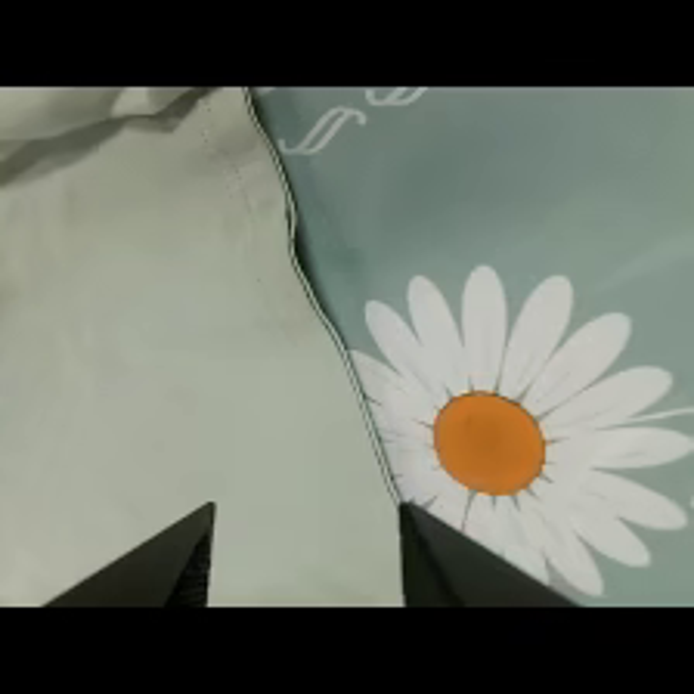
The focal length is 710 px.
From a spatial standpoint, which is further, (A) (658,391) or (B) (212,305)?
(B) (212,305)

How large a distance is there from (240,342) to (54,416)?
124mm

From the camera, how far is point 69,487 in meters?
0.358

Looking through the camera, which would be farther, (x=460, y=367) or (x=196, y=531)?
(x=460, y=367)

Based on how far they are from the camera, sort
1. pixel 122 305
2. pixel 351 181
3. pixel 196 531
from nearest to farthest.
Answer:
1. pixel 196 531
2. pixel 351 181
3. pixel 122 305

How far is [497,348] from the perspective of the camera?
0.726 feet

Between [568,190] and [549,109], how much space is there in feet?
0.071

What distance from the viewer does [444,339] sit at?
22.9 cm

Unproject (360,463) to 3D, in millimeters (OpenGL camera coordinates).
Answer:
(22, -29, -266)

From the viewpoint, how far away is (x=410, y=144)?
21.1 centimetres

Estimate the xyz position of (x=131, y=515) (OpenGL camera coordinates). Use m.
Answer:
(-0.082, -0.062, -0.342)

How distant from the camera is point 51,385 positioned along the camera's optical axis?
0.335m

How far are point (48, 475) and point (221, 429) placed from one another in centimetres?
12.2

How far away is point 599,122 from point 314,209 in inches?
3.48

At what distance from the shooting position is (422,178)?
21.3 centimetres

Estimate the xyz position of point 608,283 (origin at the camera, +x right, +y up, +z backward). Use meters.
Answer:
(0.086, 0.029, -0.198)

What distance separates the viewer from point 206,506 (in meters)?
0.191

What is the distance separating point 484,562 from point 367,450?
0.365 feet

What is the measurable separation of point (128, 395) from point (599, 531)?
0.640 feet

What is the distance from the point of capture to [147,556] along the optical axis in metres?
0.155

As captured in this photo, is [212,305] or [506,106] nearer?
[506,106]

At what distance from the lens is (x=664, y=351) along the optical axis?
19.7cm

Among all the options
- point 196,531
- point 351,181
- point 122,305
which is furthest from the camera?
point 122,305
